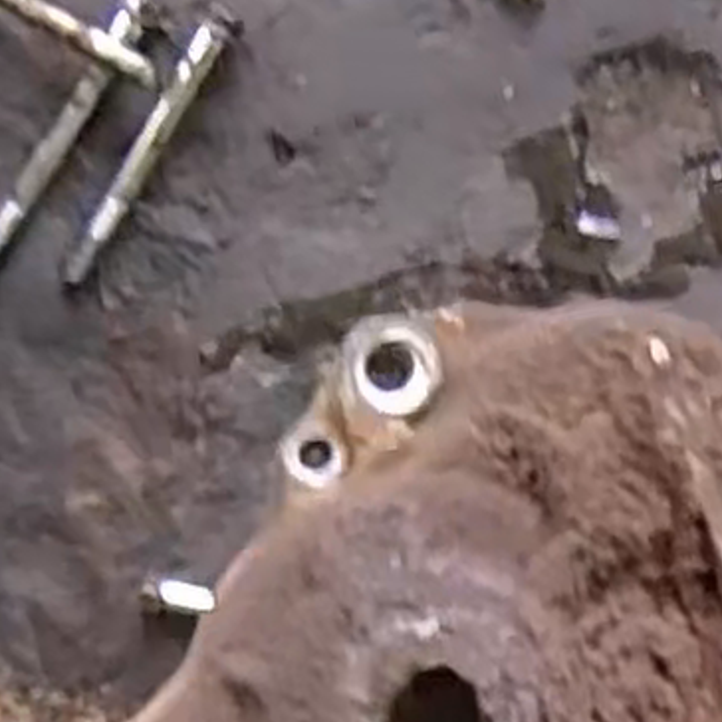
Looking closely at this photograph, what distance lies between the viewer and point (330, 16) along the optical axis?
31.7cm

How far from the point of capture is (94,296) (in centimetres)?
32.8

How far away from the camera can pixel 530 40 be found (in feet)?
1.026

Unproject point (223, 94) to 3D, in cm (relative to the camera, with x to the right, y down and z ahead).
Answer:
(-2.9, -5.6, 31.9)

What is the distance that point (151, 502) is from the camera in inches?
13.05

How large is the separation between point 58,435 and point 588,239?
0.121 m

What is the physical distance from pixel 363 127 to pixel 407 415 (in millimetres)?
77

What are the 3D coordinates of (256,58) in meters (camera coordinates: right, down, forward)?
(-0.022, -0.064, 0.318)

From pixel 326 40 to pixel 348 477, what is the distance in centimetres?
10.1

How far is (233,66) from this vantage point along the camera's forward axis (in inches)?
12.50

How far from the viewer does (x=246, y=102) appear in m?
0.319

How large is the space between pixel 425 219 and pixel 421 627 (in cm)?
10.7

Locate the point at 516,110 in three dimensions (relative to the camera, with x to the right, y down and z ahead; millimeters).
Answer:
(33, -53, 315)

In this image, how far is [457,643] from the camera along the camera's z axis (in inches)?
9.48

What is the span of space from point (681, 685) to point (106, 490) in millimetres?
140

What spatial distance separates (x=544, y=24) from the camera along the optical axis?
1.024 feet

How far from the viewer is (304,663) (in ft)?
0.789

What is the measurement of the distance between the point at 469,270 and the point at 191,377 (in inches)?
2.53
